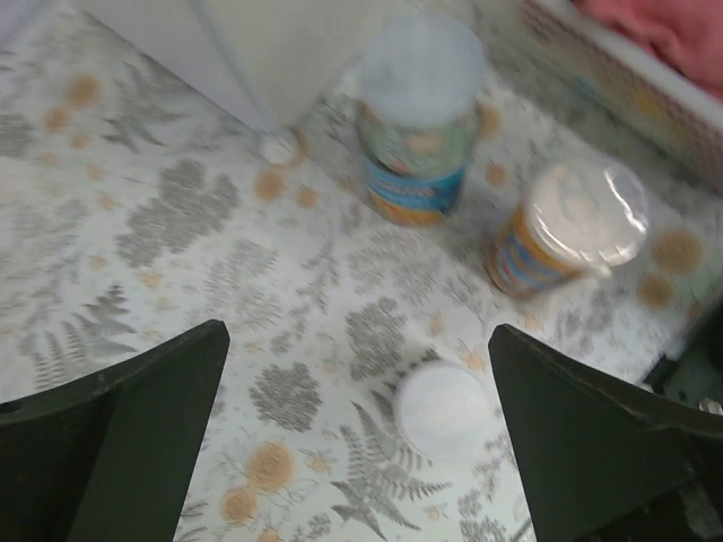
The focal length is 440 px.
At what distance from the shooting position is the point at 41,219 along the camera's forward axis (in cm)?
43.5

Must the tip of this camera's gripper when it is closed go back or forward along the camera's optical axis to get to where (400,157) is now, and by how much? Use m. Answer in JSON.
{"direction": "forward", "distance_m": 0.116}

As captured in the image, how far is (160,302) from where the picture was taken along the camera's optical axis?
406 mm

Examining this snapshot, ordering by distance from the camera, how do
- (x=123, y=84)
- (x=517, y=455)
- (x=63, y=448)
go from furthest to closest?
(x=123, y=84)
(x=517, y=455)
(x=63, y=448)

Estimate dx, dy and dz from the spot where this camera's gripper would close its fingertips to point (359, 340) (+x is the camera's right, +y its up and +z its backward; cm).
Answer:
(0.0, -3.6, -23.3)

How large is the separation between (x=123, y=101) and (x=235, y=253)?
0.697ft

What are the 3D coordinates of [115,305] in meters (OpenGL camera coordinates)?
(-0.234, -0.027, -0.409)

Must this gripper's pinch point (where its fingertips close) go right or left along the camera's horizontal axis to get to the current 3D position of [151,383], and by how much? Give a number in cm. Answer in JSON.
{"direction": "left", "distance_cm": 4.4}

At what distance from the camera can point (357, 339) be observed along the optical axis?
1.254 feet

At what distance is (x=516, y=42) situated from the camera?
408 mm

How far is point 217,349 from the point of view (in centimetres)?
14.2

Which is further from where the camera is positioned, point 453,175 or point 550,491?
point 453,175

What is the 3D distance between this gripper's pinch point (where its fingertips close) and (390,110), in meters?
0.134

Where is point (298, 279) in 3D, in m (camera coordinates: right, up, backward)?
(-0.059, -0.002, -0.398)

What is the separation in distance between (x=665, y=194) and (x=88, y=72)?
0.584 metres

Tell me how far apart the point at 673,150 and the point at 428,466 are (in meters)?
0.333

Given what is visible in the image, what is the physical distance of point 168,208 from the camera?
0.423m

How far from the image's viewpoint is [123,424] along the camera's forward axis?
87mm

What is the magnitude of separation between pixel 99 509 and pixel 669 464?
0.096 meters

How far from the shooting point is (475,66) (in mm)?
229

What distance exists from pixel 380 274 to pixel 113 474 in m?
0.316

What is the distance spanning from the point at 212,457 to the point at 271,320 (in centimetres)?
12.7

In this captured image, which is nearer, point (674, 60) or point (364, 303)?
point (674, 60)

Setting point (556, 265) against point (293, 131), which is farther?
point (293, 131)

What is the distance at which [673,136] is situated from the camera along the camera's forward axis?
34.3 cm

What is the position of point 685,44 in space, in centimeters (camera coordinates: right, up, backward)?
(20.9, 15.2, -28.3)

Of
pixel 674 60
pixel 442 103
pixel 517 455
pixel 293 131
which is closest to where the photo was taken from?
pixel 517 455
